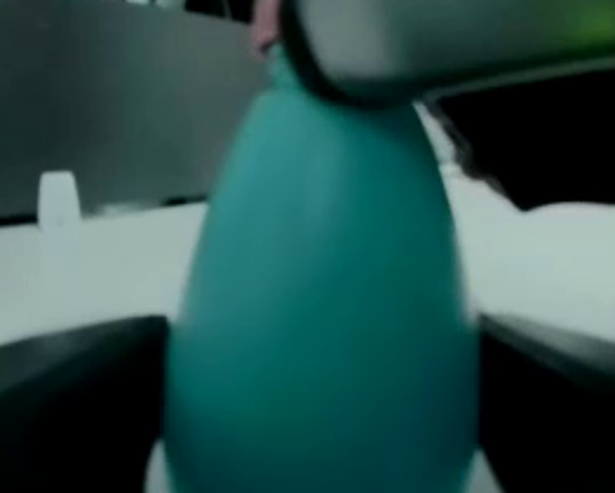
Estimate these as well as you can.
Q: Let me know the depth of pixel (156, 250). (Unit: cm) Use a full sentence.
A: The camera sees pixel (156, 250) at a depth of 30.9 cm.
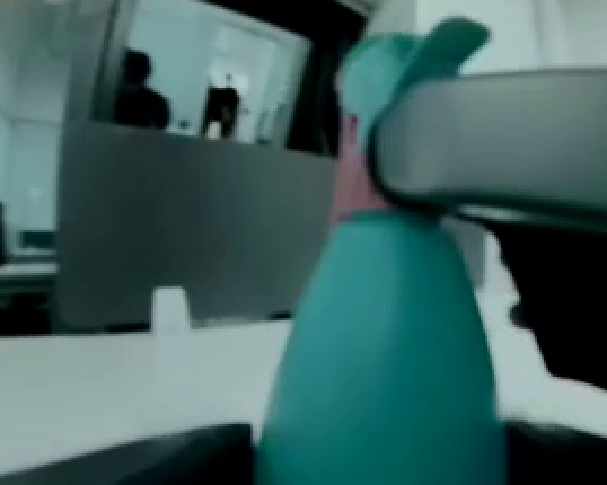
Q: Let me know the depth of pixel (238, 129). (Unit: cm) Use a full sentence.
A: The camera sees pixel (238, 129) at a depth of 118.8 cm.
